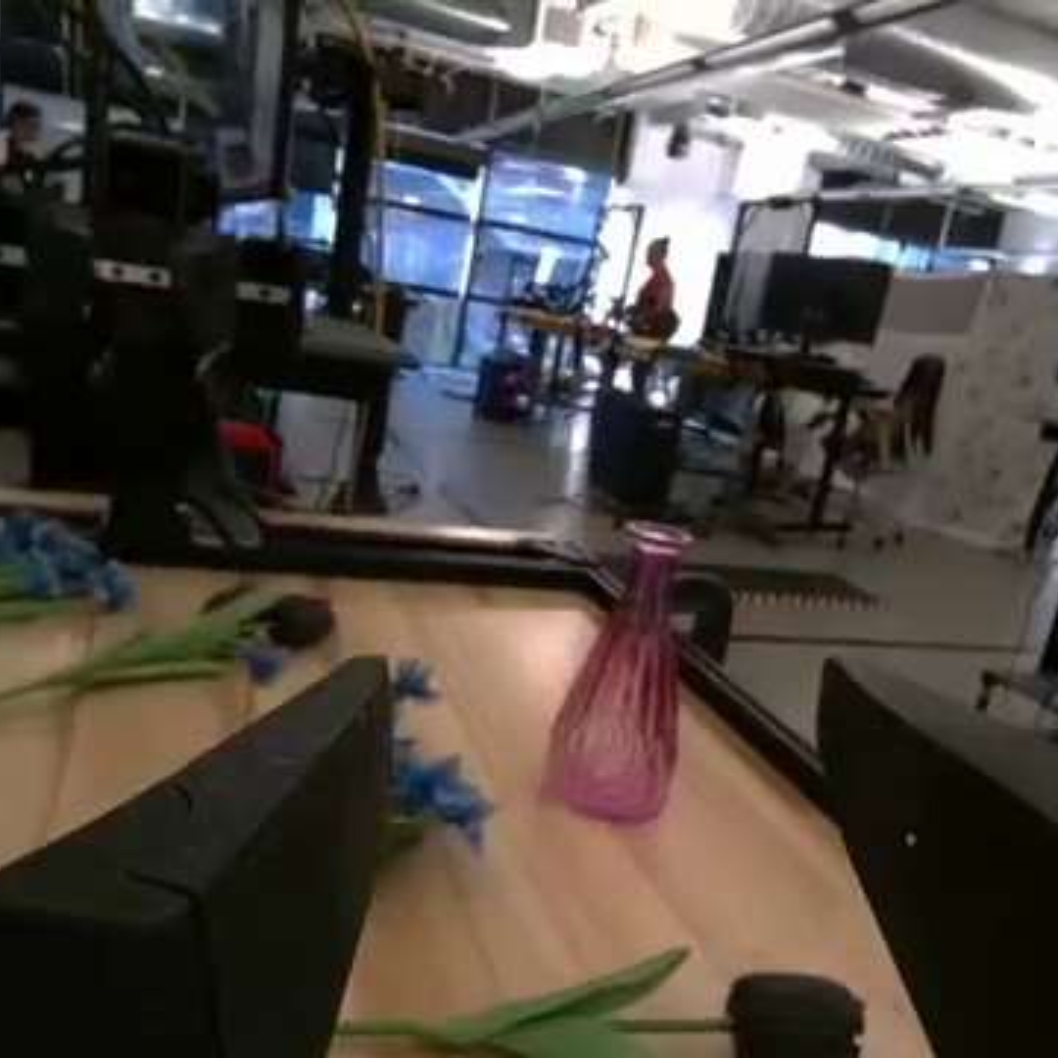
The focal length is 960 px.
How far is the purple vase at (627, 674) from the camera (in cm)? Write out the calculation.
Real span ~ 14.7 cm
Endpoints: (600, 815), (657, 527)
Span in pixels = sqrt((657 - 600)**2 + (815 - 527)**2) = 294 px
Distance from the camera = focal length * real span / span in pixels = 960 * 14.7 / 294 = 48.0 cm
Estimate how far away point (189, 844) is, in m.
0.063
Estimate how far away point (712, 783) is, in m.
0.541
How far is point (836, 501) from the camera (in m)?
5.279
